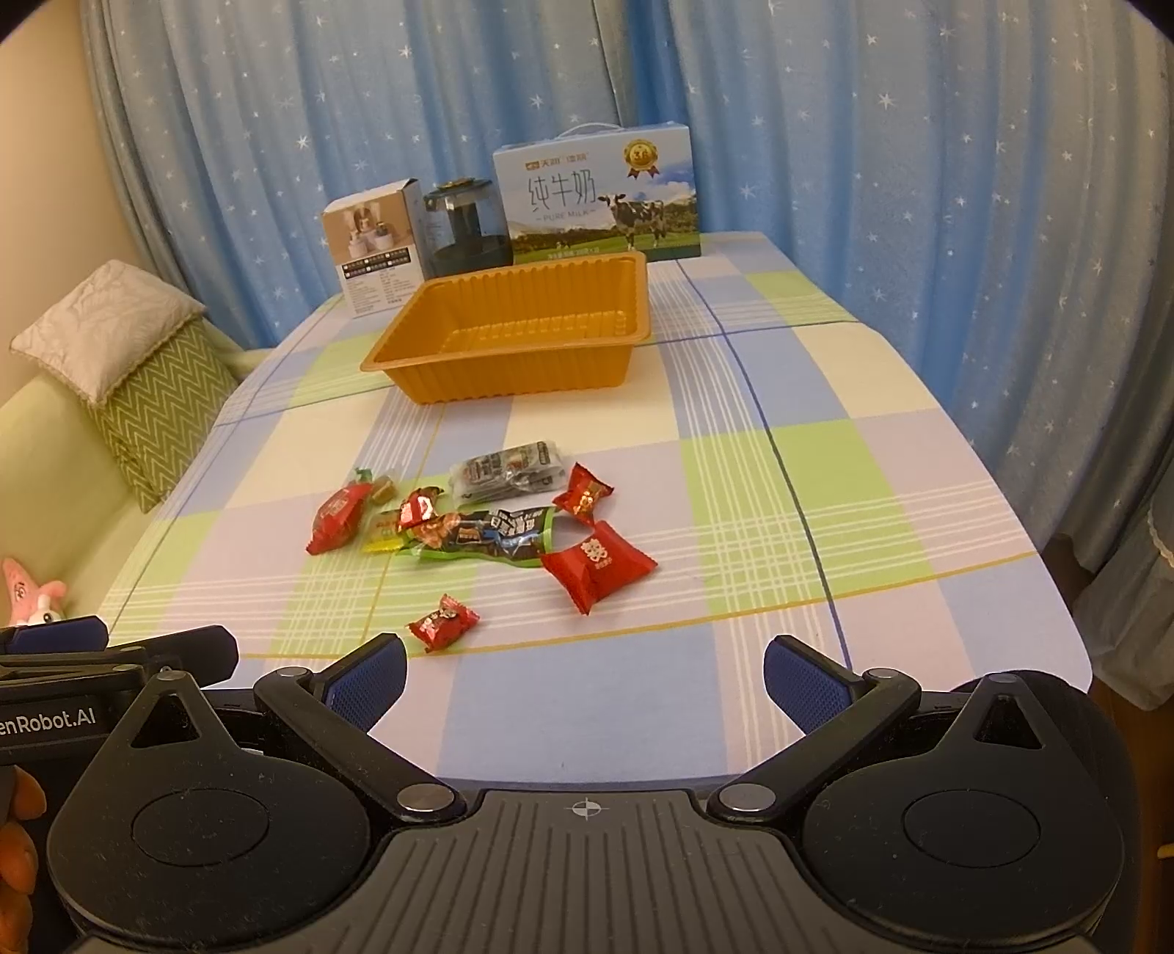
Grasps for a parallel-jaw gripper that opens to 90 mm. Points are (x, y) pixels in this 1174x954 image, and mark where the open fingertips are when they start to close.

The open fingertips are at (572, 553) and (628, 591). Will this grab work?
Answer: Yes

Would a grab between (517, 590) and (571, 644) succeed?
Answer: No

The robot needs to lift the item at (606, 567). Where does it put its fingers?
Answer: [[549, 611], [641, 536]]

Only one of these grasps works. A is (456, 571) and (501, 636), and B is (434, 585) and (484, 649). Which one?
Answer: B

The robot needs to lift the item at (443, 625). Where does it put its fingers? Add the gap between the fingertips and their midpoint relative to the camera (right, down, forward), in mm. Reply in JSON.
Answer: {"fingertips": [[405, 652], [487, 604]], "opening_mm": 60, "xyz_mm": [-84, 74, 322]}

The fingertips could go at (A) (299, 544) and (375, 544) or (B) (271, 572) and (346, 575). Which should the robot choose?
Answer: A

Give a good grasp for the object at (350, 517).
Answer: [[317, 570], [391, 491]]

